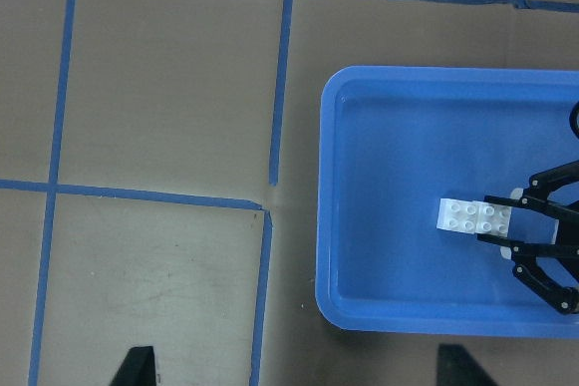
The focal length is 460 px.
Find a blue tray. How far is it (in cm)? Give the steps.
Pixel: (414, 137)
Edges: (446, 332), (453, 69)
Size in pixels = √((453 - 446)² + (332 - 69)²) = 263 px
Actual size ≈ 26.2 cm
Depth = focal length × actual size / size in pixels = 460 × 26.2 / 263 = 45.8 cm
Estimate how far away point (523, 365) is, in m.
0.482
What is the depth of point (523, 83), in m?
0.459
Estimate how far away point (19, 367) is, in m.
0.506
